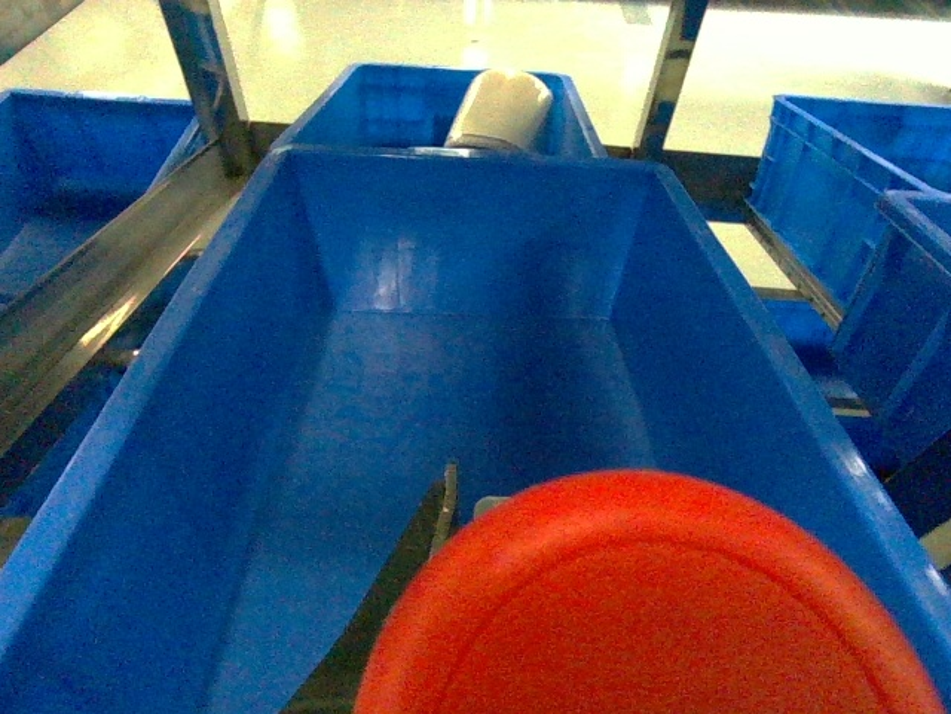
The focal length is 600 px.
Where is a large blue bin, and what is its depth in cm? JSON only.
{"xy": [195, 371], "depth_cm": 33.2}
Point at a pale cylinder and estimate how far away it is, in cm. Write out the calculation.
Position in the image: (500, 109)
Edge pixels: (460, 107), (547, 111)
Span in the image = √((547 - 460)² + (111 - 107)²) = 87 px
Actual span ≈ 12.2 cm
Depth = focal length · actual span / span in the image = 600 · 12.2 / 87 = 84.1 cm
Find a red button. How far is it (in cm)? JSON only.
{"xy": [654, 601], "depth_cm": 9.1}
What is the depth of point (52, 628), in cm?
21.6
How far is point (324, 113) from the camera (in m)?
0.71
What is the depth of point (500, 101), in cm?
81.9
